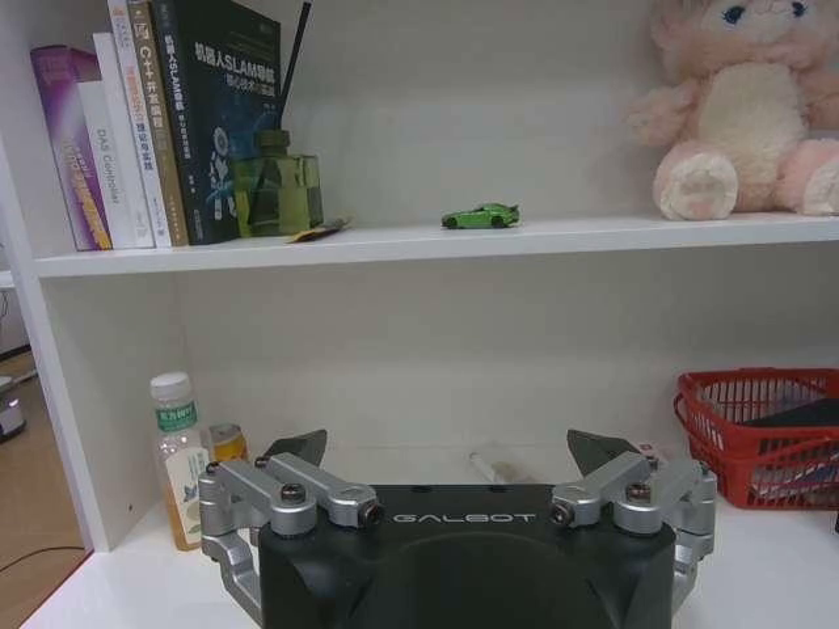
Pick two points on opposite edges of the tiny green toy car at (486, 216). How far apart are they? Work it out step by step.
Real span ≈ 7.9 cm
Edge pixels: (442, 219), (517, 214)
Apparent span = √((517 − 442)² + (219 − 214)²) = 75 px
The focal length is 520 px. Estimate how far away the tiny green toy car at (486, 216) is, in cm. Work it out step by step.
Distance from the camera = focal length × real span / apparent span = 520 × 7.9 / 75 = 54.8 cm
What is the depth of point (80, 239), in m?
0.561
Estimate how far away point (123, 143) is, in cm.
52.3
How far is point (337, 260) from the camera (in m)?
0.487
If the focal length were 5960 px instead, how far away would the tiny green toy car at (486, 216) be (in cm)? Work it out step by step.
Distance from the camera = focal length × real span / apparent span = 5960 × 7.9 / 75 = 627.8 cm
